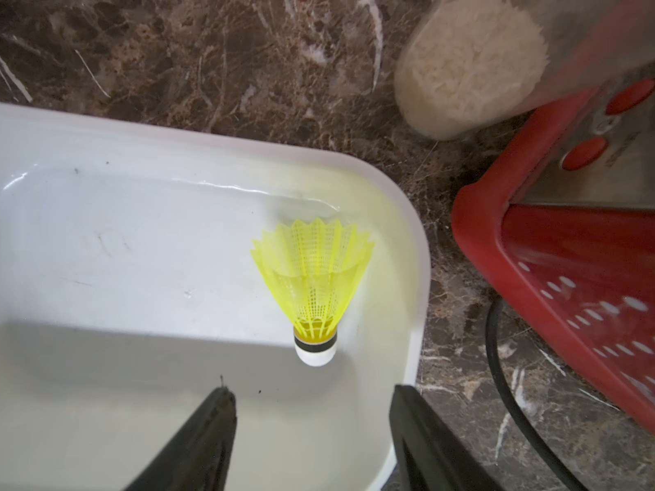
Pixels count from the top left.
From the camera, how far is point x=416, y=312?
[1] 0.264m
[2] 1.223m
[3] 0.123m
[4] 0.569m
[3] 0.123m

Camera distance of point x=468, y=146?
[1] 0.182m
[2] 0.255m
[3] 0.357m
[1] 0.182m

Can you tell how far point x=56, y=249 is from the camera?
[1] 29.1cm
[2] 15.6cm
[2] 15.6cm

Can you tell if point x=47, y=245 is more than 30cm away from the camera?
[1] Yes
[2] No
[2] No

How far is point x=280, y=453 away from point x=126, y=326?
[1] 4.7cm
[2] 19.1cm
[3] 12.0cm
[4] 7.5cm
[3] 12.0cm

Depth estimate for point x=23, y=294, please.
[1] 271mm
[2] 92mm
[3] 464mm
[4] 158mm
[4] 158mm

